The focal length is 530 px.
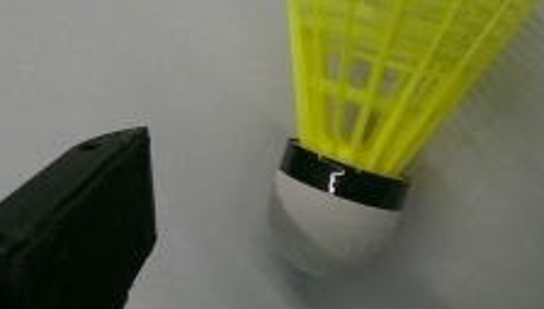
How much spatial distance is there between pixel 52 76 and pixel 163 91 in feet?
0.115

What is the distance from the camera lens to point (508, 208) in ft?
0.362

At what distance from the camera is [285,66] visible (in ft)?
0.439

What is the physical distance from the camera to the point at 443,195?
0.378 feet

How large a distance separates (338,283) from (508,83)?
0.197 ft

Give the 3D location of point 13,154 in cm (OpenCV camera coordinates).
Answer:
(-6.8, 0.0, 15.0)

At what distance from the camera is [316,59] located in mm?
96

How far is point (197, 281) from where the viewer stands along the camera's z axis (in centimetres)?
12.6

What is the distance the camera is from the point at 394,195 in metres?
0.098

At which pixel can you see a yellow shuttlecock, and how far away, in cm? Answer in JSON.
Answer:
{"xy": [392, 49], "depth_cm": 8.9}

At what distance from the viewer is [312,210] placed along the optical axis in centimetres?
10.0

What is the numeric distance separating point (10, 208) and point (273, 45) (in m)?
0.082

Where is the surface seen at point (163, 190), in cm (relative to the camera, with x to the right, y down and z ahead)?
(-2.6, 0.9, 13.4)

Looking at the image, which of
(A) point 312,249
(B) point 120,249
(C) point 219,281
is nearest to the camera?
(B) point 120,249

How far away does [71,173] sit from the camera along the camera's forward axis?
0.076 m

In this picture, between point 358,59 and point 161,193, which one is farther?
point 161,193

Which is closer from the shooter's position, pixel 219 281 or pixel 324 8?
pixel 324 8
